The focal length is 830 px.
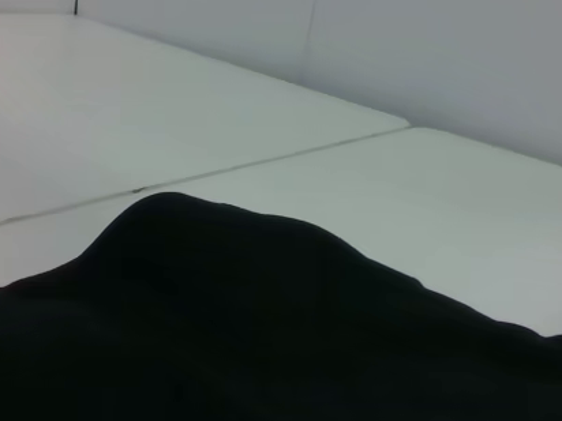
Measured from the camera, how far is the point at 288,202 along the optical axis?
0.599 metres

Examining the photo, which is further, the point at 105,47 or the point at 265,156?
the point at 105,47

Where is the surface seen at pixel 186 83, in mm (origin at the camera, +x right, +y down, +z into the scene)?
(-101, -136, 883)

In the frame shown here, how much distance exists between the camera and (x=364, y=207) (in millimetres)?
620

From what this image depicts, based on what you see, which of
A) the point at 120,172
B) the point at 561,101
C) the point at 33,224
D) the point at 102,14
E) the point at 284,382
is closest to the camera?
the point at 284,382

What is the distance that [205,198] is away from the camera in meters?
0.577

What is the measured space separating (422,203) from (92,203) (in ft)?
0.856

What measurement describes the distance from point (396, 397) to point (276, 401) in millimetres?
54

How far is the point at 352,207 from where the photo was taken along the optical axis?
61.5cm

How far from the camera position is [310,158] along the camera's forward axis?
2.338 ft

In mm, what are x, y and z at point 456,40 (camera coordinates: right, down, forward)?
(184, -180, 885)

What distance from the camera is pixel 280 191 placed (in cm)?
61.8

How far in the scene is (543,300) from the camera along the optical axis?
517 mm

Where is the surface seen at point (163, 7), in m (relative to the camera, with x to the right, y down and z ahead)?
(-0.152, -0.262, 1.060)

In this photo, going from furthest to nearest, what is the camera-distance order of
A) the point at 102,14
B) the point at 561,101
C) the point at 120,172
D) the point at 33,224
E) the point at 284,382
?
the point at 102,14
the point at 561,101
the point at 120,172
the point at 33,224
the point at 284,382

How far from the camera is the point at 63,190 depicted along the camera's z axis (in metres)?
0.541

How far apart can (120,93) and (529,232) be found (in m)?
0.399

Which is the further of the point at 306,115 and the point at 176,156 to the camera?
the point at 306,115

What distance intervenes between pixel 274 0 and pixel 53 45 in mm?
262

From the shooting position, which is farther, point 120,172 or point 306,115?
point 306,115

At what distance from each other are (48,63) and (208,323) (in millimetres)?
558

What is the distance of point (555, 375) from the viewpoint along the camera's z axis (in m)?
0.398

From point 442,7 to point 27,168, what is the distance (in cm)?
50.4
